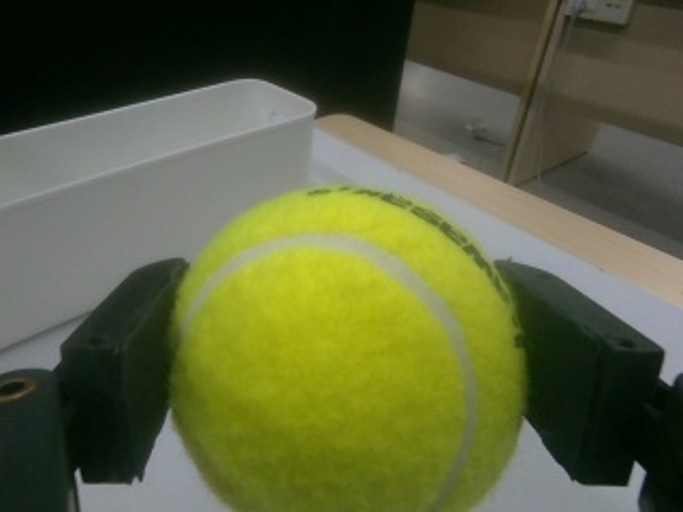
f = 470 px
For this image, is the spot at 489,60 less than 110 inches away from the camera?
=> Yes
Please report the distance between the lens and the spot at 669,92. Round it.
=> Around 56 inches
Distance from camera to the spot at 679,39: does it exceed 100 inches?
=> No
